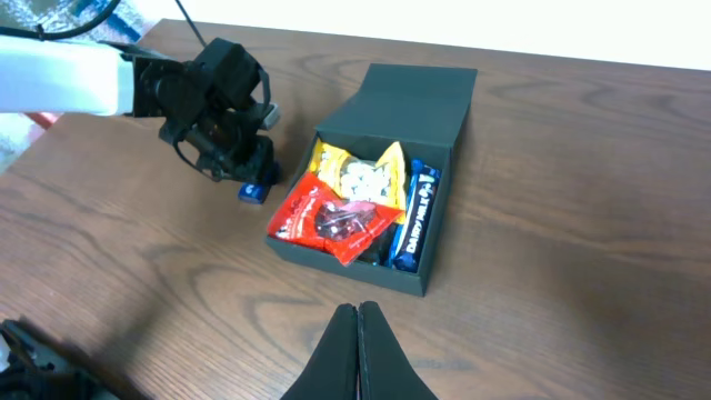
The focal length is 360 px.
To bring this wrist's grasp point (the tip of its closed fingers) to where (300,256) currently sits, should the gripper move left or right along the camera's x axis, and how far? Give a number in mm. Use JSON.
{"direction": "left", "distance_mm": 66}

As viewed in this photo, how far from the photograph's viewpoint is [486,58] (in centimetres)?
64.8

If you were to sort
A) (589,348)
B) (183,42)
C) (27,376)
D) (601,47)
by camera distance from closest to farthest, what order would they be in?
(589,348), (27,376), (601,47), (183,42)

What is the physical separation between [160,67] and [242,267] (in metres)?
0.29

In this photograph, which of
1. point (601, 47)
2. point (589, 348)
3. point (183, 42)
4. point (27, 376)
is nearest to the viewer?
point (589, 348)

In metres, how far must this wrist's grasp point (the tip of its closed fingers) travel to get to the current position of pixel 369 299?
0.38

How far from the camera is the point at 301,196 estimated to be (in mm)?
482

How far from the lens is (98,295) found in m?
0.56

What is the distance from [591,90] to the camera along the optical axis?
22.13 inches

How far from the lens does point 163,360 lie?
479 millimetres

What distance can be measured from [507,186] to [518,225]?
0.06 m

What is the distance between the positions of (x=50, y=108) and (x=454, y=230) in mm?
447

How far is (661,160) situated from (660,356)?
0.848ft

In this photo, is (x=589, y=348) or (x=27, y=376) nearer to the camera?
(x=589, y=348)

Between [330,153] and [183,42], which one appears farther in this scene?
[183,42]

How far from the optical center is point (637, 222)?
44.2 centimetres

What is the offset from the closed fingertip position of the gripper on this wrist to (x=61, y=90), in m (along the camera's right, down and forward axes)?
(-0.234, -0.122, 0.193)

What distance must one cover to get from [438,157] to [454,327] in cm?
21.7

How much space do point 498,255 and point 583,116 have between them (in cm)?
26.9

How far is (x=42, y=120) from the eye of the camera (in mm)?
835

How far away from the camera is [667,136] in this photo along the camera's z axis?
49.5 centimetres

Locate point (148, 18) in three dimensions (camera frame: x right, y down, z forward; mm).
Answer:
(-566, -499, 991)

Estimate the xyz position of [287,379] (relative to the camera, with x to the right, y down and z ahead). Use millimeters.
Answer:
(-78, 219, 434)

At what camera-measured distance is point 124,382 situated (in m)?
0.47

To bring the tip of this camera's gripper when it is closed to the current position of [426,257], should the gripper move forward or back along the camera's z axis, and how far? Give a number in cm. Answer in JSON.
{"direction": "forward", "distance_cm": 32.7}

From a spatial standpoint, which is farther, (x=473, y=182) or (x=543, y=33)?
(x=543, y=33)

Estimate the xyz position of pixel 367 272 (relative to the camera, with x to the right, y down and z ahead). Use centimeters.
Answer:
(1.8, 8.9, 43.0)
